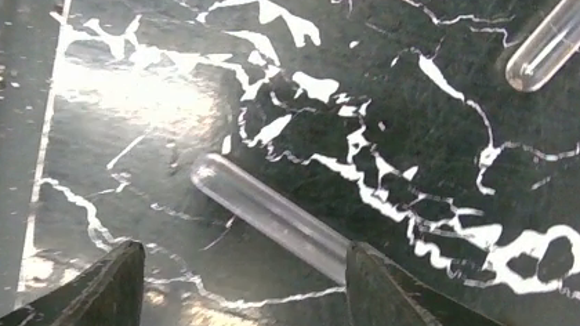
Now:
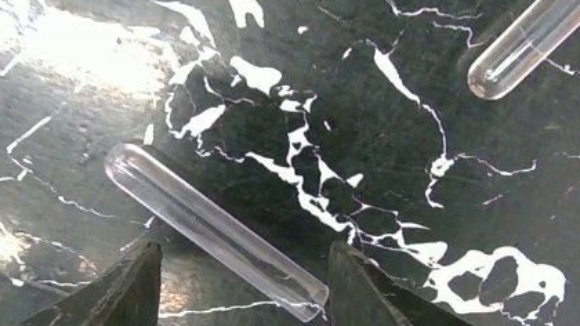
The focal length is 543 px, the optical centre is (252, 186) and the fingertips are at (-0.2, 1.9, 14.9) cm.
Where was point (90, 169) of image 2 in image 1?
[177, 178]
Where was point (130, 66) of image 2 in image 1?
[208, 88]
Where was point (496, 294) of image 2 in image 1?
[554, 273]
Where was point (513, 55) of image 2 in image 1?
[546, 50]
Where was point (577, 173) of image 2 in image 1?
out of view
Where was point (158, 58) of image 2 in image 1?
[231, 79]
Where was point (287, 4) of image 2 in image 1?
[339, 24]
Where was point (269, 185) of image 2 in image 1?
[333, 183]
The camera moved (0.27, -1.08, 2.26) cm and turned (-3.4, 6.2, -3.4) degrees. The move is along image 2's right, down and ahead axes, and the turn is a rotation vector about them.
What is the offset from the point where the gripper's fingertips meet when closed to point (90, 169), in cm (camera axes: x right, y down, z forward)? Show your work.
In image 1: (177, 178)
Lens distortion: small
Corrected for the turn = (177, 178) rotated by (3.4, -6.2, 3.4) degrees = (117, 139)
Parallax in y = 139 − 169 = -30 px
Pixels from centre = 139 − 186 = -47 px
Depth = (focal length × move down − pixels from centre × move ahead) / parallax = (543 × (-1.08) − (-47) × 2.26) / (-30) = (-586.44 − (-106.22)) / (-30) = -480.22 / (-30) = 16.0 cm
Right of the camera = (x − centre x) × depth / focal length = (90 − 252) × 16.0 / 543 = -4.8 cm
Down from the camera = (y − centre y) × depth / focal length = (169 − 186) × 16.0 / 543 = -0.5 cm
From the fingertips = (right, down, depth) − fingertips = (-4.8, -0.5, 16.0) − (-0.2, 1.9, 14.9) = (-4.6, -2.4, 1.1) cm
If I closed now, would that point be between the fingertips? no
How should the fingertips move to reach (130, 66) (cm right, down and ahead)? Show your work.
In image 1: (208, 88)
Lens distortion: small
Corrected for the turn = (208, 88) rotated by (3.4, -6.2, 3.4) degrees = (154, 48)
Parallax in x = 154 − 130 = 24 px
Pixels from centre = 154 − 252 = -98 px
Depth = (focal length × move right − pixels from centre × move ahead) / parallax = (543 × 0.27 − (-98) × 2.26) / 24 = (146.61 − (-221.48)) / 24 = 368.09 / 24 = 15.3 cm
Right of the camera = (x − centre x) × depth / focal length = (130 − 252) × 15.3 / 543 = -3.4 cm
Down from the camera = (y − centre y) × depth / focal length = (66 − 186) × 15.3 / 543 = -3.4 cm
From the fingertips = (right, down, depth) − fingertips = (-3.4, -3.4, 15.3) − (-0.2, 1.9, 14.9) = (-3.2, -5.3, 0.4) cm
If I closed now, would that point be between the fingertips? no
